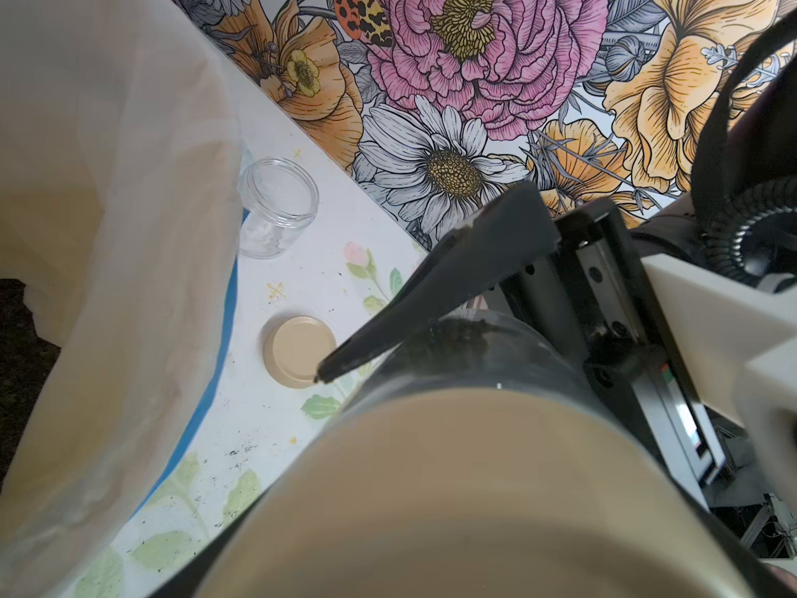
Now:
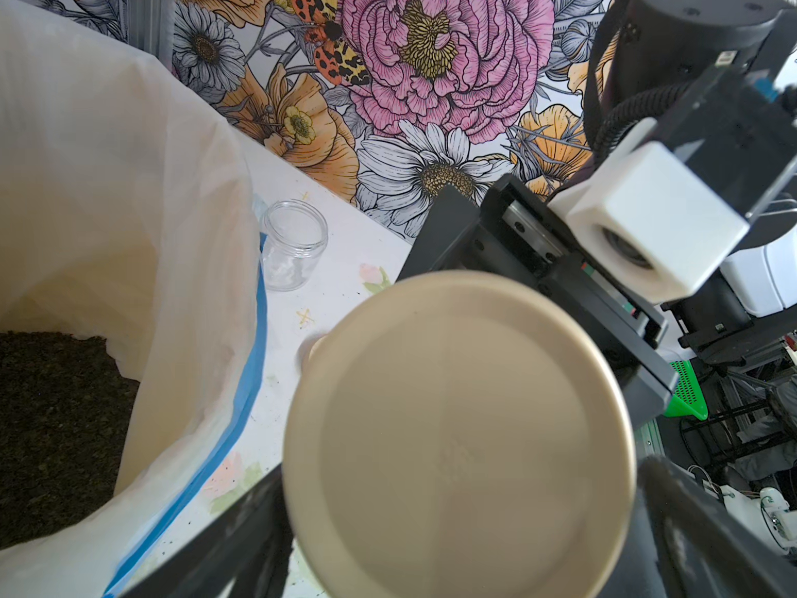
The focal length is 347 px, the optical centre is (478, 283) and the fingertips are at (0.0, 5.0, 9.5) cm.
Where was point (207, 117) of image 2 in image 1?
[195, 50]
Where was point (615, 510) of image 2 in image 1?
out of view
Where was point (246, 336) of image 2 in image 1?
[205, 365]
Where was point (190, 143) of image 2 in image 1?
[166, 78]
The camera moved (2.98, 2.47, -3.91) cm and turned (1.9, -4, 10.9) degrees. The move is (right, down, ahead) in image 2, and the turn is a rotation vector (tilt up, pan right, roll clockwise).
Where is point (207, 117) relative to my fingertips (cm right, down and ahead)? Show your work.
Same point in image 1: (195, 50)
Lens distortion: small
With the camera's turn undone = (195, 50) rotated by (-1.9, 4, -10.9) degrees = (203, 129)
Shift in y = 129 − 117 = 12 px
Pixels from centre = 129 − 283 = -154 px
Depth = (focal length × move down − pixels from centre × move ahead) ÷ shift = (347 × 2.47 − (-154) × (-3.91)) ÷ 12 = (857.09 − 602.14) ÷ 12 = 254.95 ÷ 12 = 21.2 cm
Right of the camera ≈ -16.5 cm
Down from the camera ≈ -9.5 cm
Offset = (right, down, depth) − fingertips = (-16.5, -9.5, 21.2) − (0.0, 5.0, 9.5) = (-16.5, -14.5, 11.7) cm
Between the fingers? no
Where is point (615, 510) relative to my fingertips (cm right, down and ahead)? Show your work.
Same point in image 1: out of view, so can't triangulate
Depth ≈ 7.6 cm
Right of the camera ≈ 3.0 cm
Down from the camera ≈ 4.7 cm
Offset = (right, down, depth) − fingertips = (3.0, 4.7, 7.6) − (0.0, 5.0, 9.5) = (3.0, -0.3, -1.9) cm
Between the fingers? maybe
